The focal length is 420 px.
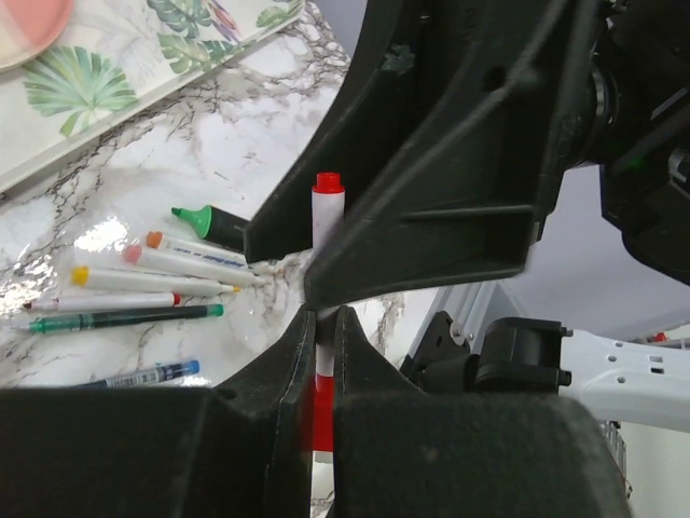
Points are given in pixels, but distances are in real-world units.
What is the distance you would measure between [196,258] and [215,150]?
4.07 inches

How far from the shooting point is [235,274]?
322 millimetres

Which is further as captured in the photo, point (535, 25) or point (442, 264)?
point (442, 264)

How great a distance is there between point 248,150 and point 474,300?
1.199 ft

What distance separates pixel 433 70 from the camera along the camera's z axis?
6.08 inches

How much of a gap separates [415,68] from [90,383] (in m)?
0.238

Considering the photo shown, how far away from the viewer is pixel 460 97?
0.390 feet

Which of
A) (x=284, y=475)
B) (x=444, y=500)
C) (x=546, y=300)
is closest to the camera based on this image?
(x=444, y=500)

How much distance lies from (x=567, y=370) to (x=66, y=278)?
0.361m

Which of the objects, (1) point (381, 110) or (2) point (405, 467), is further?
(1) point (381, 110)

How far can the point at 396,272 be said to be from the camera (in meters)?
0.129

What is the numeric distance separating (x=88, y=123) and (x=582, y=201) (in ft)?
1.903

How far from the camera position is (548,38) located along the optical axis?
0.382 feet

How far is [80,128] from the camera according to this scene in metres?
0.276

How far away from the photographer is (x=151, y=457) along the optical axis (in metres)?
0.031

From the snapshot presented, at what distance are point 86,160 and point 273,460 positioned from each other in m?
0.293

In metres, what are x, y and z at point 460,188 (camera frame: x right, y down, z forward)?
(0.035, -0.024, 0.132)

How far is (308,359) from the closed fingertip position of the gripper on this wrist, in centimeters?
5.3

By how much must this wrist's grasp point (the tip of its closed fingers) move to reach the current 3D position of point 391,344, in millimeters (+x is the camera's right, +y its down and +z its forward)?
(52, 65, 291)

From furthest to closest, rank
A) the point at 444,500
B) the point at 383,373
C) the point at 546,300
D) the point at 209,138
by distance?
the point at 546,300 → the point at 209,138 → the point at 383,373 → the point at 444,500

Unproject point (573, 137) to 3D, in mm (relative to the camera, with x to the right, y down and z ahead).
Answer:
(77, -43, 143)

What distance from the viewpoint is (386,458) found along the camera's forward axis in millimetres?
31

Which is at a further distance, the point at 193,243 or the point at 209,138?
the point at 209,138

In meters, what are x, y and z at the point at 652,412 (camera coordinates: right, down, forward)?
(0.226, 0.110, 0.310)

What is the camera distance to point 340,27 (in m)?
0.543

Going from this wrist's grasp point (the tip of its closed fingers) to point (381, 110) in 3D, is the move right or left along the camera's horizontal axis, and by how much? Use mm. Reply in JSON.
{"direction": "right", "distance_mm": 19}

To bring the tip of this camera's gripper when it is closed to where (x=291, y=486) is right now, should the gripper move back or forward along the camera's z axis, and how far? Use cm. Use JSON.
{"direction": "back", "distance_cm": 8.4}
